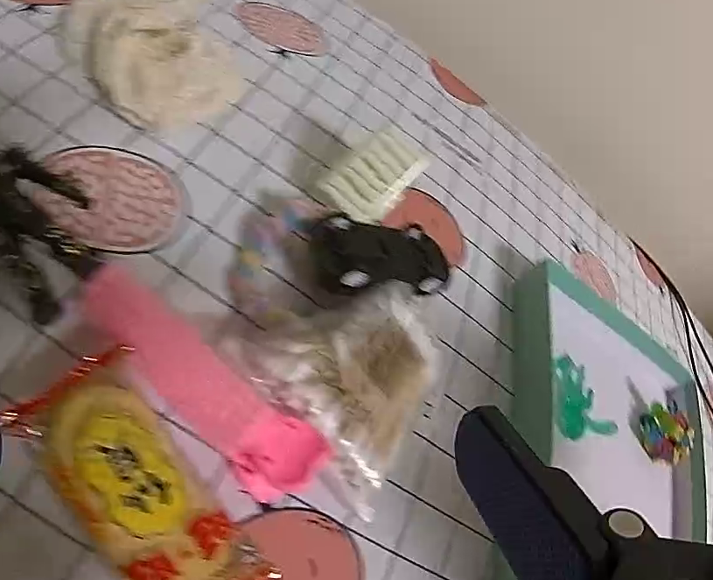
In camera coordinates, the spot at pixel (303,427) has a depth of 19.1 cm.
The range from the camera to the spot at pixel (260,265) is 24.8 cm.
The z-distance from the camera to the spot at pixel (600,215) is 50.9 cm.
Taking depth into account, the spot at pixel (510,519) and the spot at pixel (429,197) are 27.8 cm apart.
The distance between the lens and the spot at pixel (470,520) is 24.9 cm.
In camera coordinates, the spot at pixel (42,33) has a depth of 23.8 cm.
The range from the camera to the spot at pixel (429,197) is 35.2 cm.
